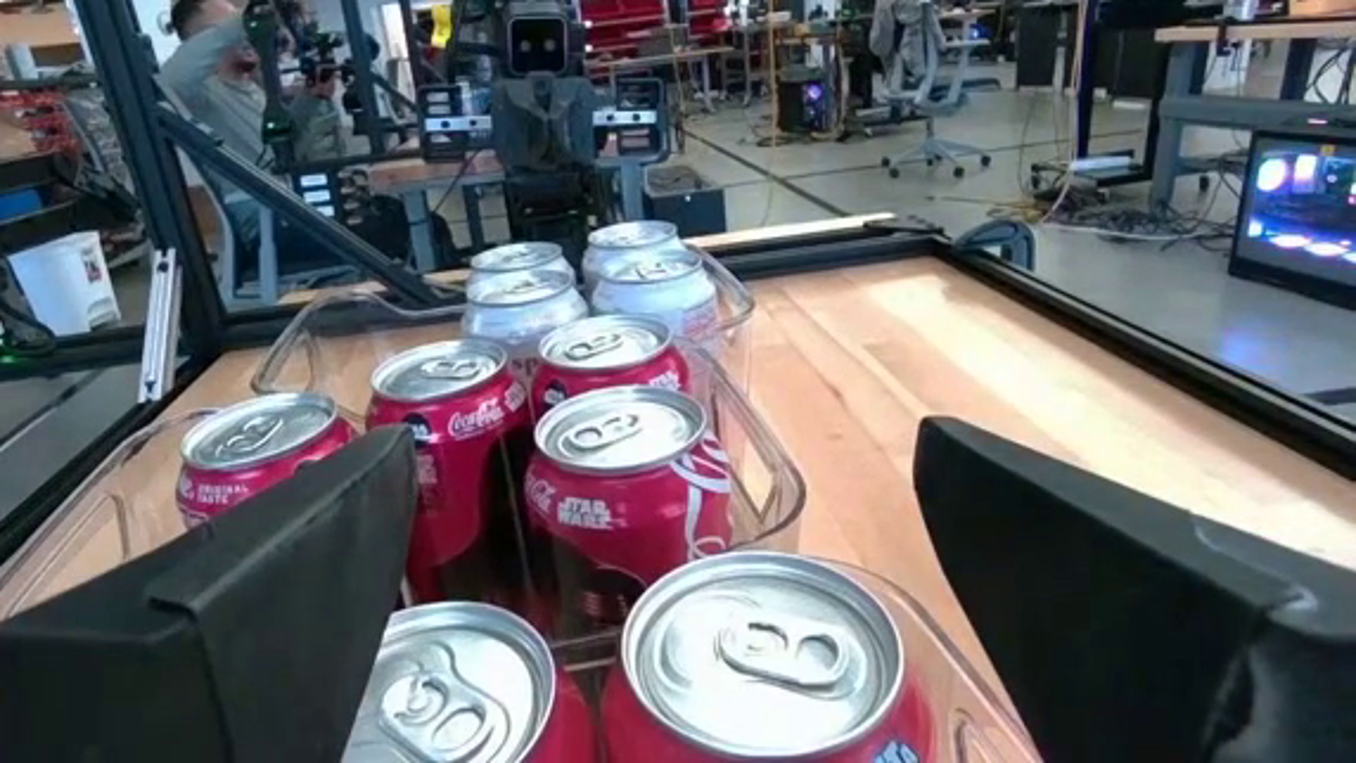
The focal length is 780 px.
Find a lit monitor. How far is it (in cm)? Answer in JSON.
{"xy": [1290, 204], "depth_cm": 286.5}
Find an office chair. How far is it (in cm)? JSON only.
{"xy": [935, 86], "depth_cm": 471.5}
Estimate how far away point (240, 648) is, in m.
0.065
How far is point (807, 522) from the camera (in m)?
0.403
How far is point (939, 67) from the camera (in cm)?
475.9
